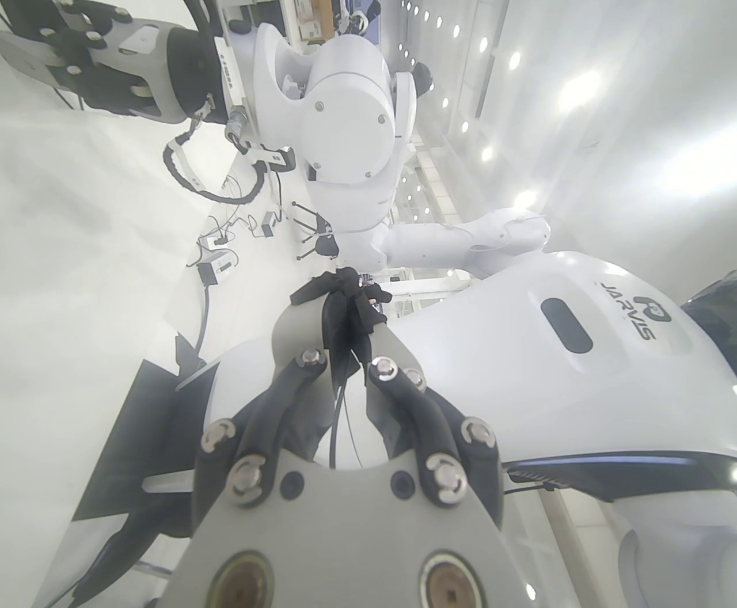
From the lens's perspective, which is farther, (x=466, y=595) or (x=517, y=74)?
(x=517, y=74)

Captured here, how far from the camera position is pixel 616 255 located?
3.279m

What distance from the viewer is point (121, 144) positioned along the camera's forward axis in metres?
0.288

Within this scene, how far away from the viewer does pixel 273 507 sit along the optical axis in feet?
0.183

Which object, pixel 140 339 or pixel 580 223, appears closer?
pixel 140 339

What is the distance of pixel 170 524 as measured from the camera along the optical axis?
63.4 centimetres

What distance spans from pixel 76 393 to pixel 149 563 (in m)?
1.098

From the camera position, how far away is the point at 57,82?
184 millimetres

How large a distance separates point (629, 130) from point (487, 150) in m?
2.124

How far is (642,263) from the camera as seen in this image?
305.5 centimetres

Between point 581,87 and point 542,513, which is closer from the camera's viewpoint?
point 542,513

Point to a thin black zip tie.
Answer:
(337, 421)

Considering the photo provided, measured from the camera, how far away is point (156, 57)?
17.9 centimetres

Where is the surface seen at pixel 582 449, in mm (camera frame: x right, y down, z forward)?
(223, 145, 251)

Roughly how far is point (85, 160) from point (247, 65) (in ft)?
0.656

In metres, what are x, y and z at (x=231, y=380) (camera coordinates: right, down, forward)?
(-0.180, 0.116, 0.377)

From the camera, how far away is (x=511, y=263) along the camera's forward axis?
1.473ft

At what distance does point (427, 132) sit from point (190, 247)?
6.701 meters
